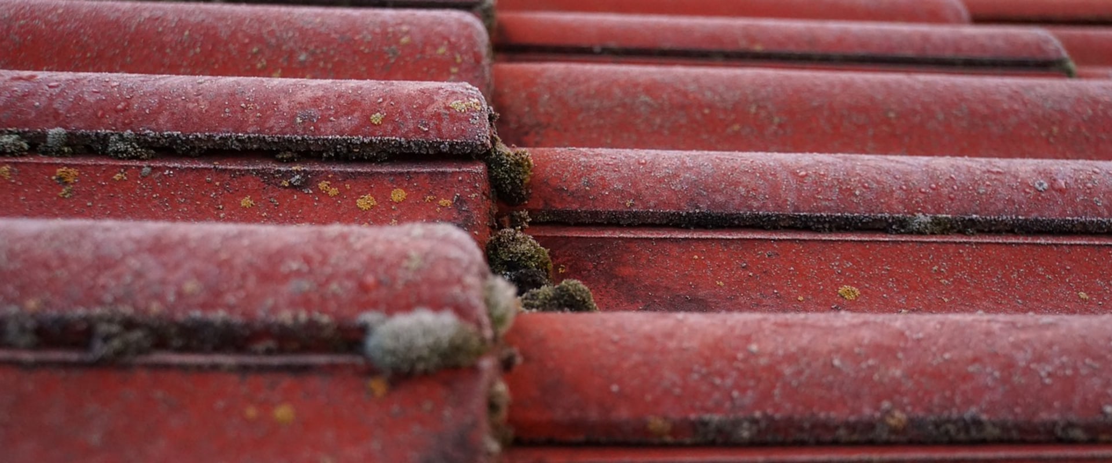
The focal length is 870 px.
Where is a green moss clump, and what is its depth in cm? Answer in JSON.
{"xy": [560, 298], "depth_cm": 35.3}
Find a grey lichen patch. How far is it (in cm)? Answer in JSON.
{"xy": [423, 342], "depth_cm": 27.4}
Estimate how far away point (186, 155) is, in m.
0.391
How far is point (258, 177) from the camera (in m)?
0.387
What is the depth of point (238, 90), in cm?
39.8
